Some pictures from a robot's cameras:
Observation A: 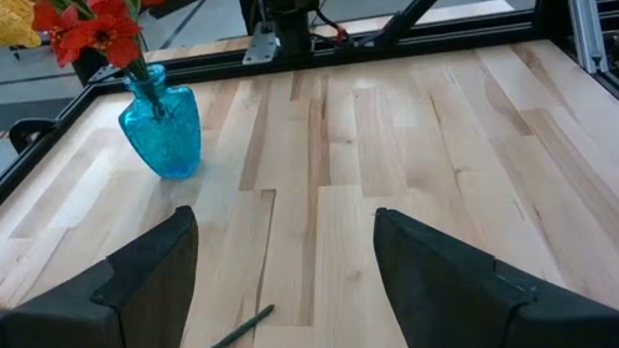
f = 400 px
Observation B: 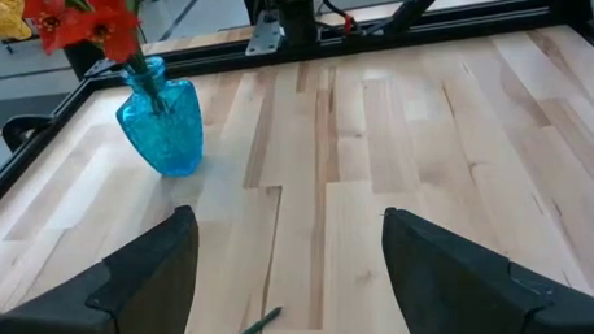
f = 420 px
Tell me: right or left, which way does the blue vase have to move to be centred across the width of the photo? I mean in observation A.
Right
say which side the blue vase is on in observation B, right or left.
Left
